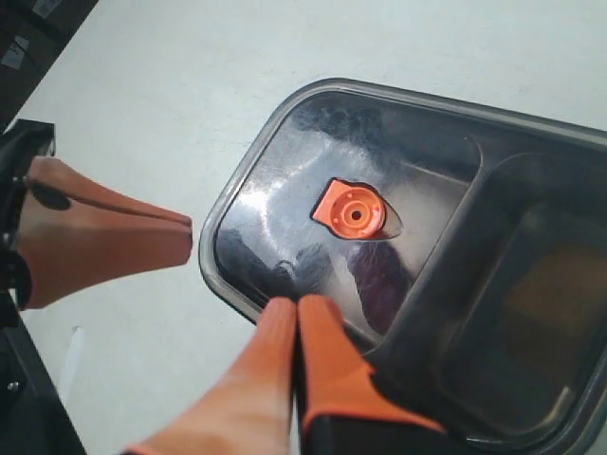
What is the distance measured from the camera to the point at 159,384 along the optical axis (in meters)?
0.376

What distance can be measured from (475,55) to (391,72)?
0.066 m

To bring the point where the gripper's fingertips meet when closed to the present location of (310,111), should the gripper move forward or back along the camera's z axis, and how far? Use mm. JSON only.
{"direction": "forward", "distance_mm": 187}

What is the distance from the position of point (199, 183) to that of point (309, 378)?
0.389 meters

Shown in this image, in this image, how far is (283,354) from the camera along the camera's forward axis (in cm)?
8.7

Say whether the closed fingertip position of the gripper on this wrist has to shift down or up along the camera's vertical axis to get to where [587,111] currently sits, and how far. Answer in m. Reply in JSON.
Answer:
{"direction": "up", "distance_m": 0.090}

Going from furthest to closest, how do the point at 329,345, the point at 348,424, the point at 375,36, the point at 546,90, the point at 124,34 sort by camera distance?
the point at 124,34 > the point at 375,36 > the point at 546,90 > the point at 329,345 > the point at 348,424

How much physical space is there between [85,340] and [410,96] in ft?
1.217

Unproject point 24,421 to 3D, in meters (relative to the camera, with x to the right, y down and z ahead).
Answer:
(-0.249, 0.192, 0.422)

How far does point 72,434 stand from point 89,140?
35.9 cm

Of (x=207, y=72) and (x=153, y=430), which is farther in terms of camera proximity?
(x=207, y=72)

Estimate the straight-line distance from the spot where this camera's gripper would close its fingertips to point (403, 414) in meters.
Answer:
0.053

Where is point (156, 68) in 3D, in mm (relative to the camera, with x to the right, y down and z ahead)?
(-184, -176, 596)

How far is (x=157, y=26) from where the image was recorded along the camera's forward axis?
2.110 feet

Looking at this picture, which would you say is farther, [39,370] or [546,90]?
[39,370]

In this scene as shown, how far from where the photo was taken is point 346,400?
0.073m

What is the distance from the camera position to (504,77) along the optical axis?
326 mm

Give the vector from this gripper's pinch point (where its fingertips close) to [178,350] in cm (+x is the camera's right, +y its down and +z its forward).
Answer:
(-9.9, 8.4, 26.0)

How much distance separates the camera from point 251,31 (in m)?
0.516

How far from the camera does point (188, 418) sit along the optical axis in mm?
67

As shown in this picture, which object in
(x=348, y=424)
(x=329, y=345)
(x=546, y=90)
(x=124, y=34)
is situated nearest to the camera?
(x=348, y=424)

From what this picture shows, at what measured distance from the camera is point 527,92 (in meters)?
0.312

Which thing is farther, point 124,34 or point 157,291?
point 124,34

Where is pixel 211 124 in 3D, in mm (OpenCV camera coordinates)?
(-94, -86, 486)

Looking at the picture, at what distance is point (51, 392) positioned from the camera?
43.3 centimetres

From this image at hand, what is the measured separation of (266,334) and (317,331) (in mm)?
10

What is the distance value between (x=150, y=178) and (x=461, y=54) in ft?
1.087
